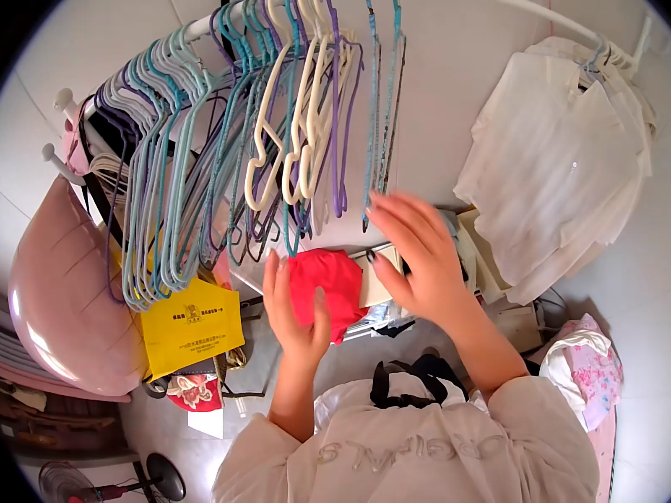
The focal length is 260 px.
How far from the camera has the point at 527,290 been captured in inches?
25.94

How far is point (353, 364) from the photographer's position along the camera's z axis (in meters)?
1.28

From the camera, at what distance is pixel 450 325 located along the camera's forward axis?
24.3 cm

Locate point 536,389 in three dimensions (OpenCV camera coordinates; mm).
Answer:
(239, 165, 204)

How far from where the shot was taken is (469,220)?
41.22 inches

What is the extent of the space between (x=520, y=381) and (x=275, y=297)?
0.31 metres

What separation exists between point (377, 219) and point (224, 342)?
1.194ft

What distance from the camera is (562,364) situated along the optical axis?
1.710ft

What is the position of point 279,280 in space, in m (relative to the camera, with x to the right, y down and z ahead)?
(-0.052, 0.027, 0.236)

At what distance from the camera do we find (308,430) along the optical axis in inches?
12.25

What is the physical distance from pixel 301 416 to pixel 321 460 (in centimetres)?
12.3

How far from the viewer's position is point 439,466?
15.1 centimetres

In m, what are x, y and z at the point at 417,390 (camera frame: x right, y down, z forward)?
(0.145, 0.252, 0.402)

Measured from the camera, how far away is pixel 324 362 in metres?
1.26

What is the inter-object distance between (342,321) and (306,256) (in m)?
0.30

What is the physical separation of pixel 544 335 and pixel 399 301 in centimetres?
129.1

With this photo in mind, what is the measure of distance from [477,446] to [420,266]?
0.19 meters

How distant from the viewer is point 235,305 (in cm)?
47.3
